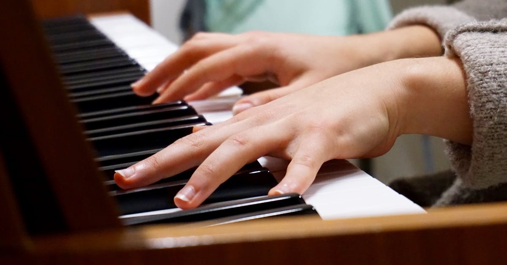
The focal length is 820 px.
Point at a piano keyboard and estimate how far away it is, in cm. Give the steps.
Pixel: (327, 184)
Endpoints: (71, 60), (421, 212)
Span in pixels = sqrt((421 - 71)**2 + (212 - 60)**2) = 382 px
Actual span ~ 23.7 cm
Distance = focal length * actual span / span in pixels = 820 * 23.7 / 382 = 50.9 cm
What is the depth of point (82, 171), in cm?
34.1
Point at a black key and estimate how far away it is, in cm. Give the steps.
Pixel: (218, 210)
Endpoints: (124, 222), (303, 199)
Span in pixels = sqrt((303 - 124)**2 + (222 - 199)**2) = 180 px
Actual span ~ 9.7 cm
Distance = focal length * actual span / span in pixels = 820 * 9.7 / 180 = 44.2 cm
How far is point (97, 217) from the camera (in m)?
0.343
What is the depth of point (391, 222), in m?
0.343
